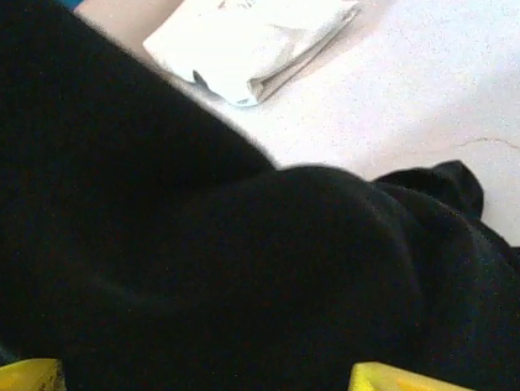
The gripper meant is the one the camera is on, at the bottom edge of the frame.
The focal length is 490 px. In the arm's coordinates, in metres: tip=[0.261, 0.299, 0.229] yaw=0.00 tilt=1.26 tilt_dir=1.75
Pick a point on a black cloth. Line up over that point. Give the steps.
Black cloth: at (211, 353)
Where the gripper would land: (209, 386)
Error right in the image ≈ 0.001 m
Error up in the image ≈ 0.007 m
Image right, in the arm's axes = (cos(yaw), sin(yaw)) = (cos(0.00), sin(0.00)) = (1.000, 0.000)
Image up, in the arm's axes = (-sin(yaw), cos(yaw)) = (0.000, 1.000)
Move = error right × image right + error up × image up = 0.001 × (1.000, 0.000) + 0.007 × (0.000, 1.000) = (0.001, 0.007) m
Goal = tip + move = (0.261, 0.299) + (0.001, 0.007) = (0.262, 0.306) m
Length of the move = √(0.001² + 0.007²) = 0.007 m
Lined up to begin with (within 0.02 m)? 0.007 < 0.02, so yes
